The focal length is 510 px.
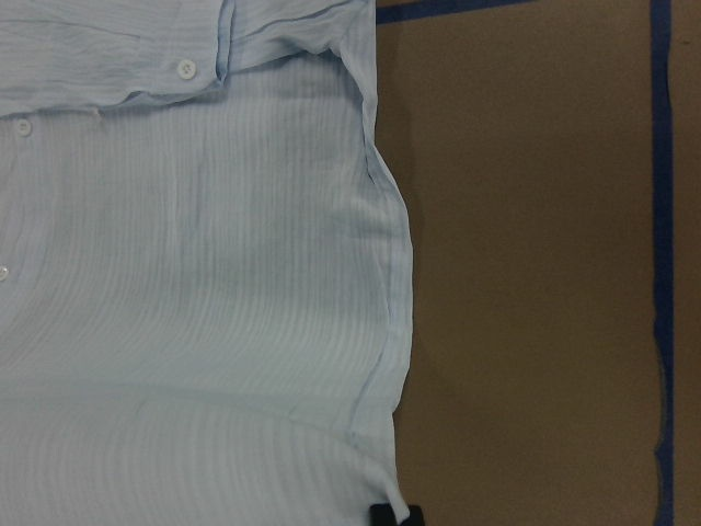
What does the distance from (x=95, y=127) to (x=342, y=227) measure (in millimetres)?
195

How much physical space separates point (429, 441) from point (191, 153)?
23.9cm

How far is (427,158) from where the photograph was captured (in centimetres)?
30.0

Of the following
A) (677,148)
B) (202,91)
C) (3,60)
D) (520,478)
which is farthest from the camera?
(3,60)

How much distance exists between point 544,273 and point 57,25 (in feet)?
1.215

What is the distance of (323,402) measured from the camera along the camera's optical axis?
0.305m

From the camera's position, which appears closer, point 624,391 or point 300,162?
point 624,391

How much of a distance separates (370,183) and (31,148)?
0.851ft

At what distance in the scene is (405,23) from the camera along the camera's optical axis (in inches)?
11.84

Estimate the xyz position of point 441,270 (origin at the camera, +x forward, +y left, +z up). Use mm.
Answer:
(300, -53, -5)

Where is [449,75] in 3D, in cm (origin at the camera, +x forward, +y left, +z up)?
(29.5, -5.7, 10.9)

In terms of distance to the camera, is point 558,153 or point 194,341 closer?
point 558,153

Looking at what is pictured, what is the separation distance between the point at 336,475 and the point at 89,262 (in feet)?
0.833

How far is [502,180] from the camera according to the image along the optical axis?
11.38 inches

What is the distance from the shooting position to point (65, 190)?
366mm

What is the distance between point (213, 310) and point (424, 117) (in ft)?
0.603

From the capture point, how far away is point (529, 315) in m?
0.287

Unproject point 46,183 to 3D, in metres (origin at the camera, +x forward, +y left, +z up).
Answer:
(0.370, 0.223, 0.057)

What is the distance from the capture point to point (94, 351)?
0.361 metres

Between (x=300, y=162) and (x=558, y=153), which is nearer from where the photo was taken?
(x=558, y=153)

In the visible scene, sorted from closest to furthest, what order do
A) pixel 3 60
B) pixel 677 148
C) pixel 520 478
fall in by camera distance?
pixel 677 148
pixel 520 478
pixel 3 60

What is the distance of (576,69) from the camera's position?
27.7 centimetres

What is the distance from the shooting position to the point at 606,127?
27.4 centimetres
